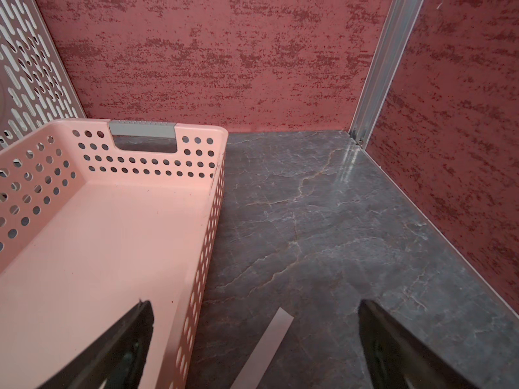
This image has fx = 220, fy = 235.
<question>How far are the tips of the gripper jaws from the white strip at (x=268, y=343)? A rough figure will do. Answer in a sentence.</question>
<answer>From the end effector fingertips to the white strip at (x=268, y=343) it is 10 cm.</answer>
